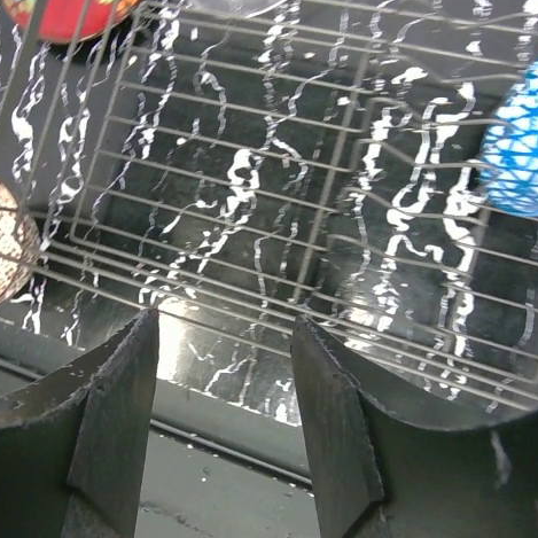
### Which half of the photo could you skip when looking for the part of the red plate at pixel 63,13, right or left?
right

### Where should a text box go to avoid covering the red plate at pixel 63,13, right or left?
right

